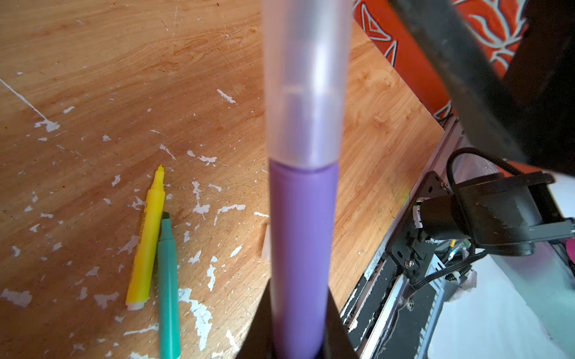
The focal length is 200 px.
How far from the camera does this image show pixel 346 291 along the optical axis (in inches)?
10.14

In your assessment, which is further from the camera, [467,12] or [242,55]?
[467,12]

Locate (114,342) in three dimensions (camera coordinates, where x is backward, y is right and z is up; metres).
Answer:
(-0.169, -0.149, -0.133)

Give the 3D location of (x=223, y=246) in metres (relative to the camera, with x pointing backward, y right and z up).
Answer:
(-0.221, -0.075, -0.076)

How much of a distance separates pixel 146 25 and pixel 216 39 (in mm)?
86

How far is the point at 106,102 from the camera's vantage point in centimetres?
21.9

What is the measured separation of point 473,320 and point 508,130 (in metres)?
0.41

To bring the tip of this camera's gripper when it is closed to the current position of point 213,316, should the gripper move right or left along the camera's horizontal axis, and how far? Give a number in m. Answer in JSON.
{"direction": "left", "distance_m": 0.077}

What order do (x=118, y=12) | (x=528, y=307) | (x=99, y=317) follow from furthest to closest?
(x=528, y=307), (x=118, y=12), (x=99, y=317)

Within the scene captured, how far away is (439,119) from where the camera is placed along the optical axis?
20.82 inches

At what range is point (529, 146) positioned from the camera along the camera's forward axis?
76mm

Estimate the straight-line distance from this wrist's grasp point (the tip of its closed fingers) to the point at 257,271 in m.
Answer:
0.15

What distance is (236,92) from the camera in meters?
0.28

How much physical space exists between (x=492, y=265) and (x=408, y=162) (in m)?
0.24

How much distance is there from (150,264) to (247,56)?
28.4 cm

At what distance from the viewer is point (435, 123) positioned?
0.46m

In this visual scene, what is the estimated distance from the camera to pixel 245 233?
232 mm

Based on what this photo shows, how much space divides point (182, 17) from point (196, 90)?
0.12 meters

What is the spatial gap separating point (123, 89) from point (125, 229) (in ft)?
0.49

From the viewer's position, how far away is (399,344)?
263 millimetres

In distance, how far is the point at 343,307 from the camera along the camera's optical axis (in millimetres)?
252

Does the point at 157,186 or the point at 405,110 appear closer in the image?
the point at 157,186

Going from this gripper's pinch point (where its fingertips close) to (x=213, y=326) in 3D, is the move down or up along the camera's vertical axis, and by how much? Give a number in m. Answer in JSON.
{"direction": "down", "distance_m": 0.089}

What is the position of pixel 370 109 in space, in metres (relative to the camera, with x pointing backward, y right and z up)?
(-0.385, 0.149, 0.112)

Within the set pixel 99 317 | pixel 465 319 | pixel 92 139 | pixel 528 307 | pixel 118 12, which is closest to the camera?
pixel 99 317

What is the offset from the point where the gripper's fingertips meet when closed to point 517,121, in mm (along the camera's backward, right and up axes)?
(23, 80, 68)

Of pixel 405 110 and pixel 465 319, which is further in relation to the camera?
pixel 405 110
